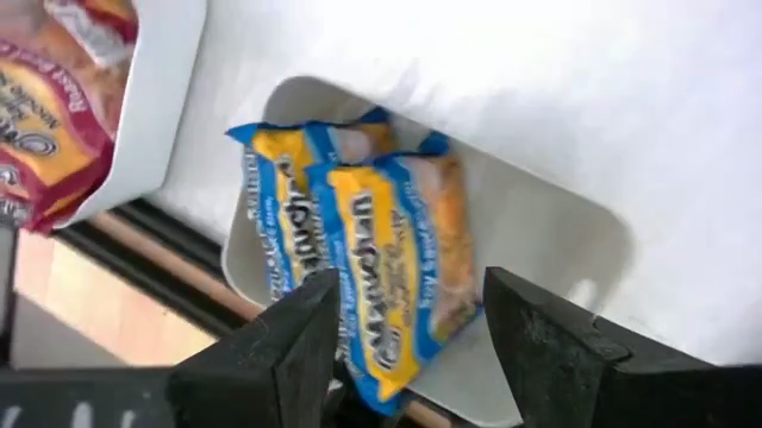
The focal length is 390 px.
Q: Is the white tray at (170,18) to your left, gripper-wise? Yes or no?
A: Yes.
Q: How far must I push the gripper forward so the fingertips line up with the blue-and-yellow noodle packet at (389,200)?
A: 3.7 in.
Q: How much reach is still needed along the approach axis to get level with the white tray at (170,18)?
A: 7.0 in.
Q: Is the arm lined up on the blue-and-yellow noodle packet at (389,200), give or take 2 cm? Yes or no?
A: Yes.
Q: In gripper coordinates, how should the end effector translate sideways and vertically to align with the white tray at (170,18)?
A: 5.8 in to the left / 3.6 in up.
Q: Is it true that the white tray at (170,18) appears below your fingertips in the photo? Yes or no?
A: No.
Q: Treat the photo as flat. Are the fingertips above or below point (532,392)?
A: Above.
